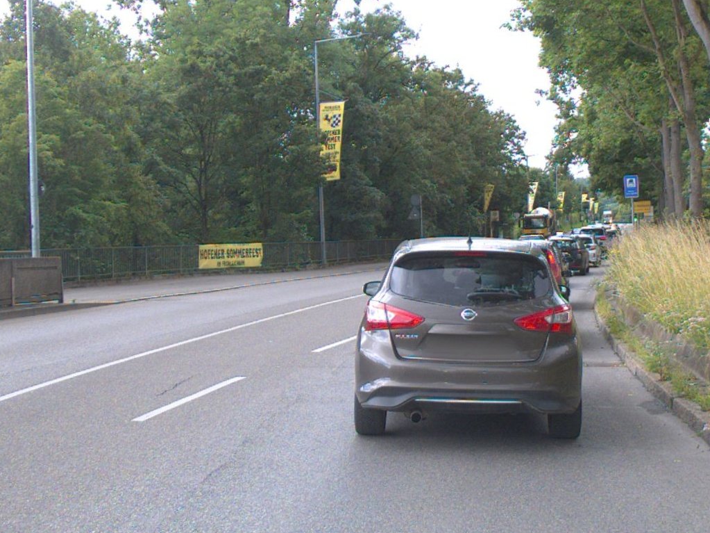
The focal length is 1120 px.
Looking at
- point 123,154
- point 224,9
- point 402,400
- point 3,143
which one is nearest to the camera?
point 402,400

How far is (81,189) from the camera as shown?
128 ft

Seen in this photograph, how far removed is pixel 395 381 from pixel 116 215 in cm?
3473

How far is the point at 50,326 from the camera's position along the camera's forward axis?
1954cm

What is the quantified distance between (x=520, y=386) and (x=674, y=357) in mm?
4543

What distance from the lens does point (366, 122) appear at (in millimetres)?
58980

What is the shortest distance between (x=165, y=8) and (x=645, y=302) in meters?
58.5

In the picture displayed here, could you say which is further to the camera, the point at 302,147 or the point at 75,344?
the point at 302,147

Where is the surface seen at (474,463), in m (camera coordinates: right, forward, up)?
(0.83, 7.84, -1.31)

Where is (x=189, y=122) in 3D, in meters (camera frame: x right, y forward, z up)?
(-7.31, 49.75, 6.06)

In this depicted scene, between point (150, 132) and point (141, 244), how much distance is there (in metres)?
4.89

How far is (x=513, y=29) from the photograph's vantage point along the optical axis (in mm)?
28658

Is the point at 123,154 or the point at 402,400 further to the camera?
the point at 123,154

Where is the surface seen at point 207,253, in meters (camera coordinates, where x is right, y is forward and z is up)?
(-5.79, 44.43, 0.51)

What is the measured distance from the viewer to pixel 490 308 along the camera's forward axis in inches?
323

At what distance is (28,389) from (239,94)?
125 feet

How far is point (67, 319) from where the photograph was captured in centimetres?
2116

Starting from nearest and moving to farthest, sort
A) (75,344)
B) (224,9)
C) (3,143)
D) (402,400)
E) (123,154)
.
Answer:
(402,400)
(75,344)
(3,143)
(123,154)
(224,9)

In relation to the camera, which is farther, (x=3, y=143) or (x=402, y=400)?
(x=3, y=143)

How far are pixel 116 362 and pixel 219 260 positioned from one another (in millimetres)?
31239

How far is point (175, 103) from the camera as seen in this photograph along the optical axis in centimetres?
4819

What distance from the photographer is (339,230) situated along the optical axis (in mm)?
59696

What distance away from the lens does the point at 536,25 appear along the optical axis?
1104 inches
